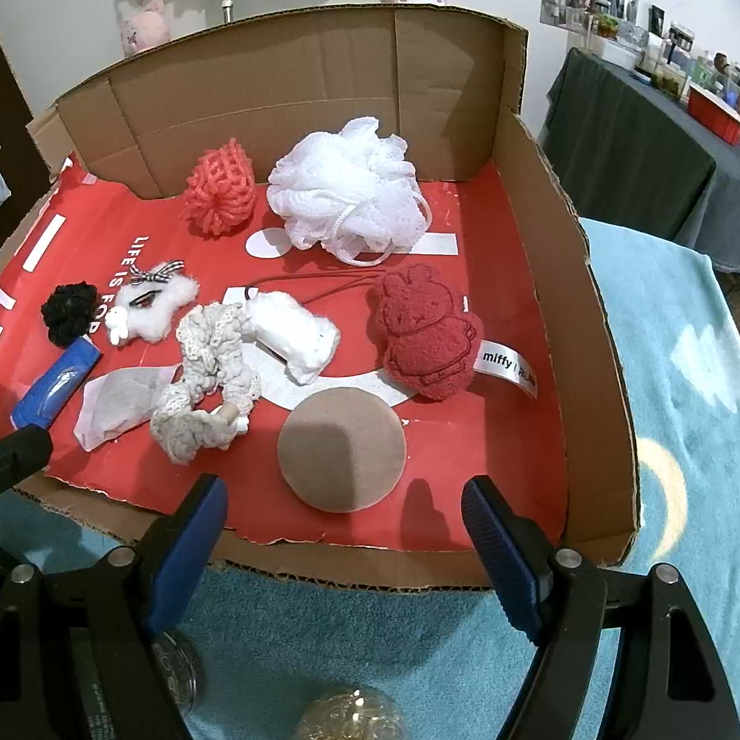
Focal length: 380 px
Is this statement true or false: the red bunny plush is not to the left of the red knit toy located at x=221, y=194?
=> true
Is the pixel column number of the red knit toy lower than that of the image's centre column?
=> yes
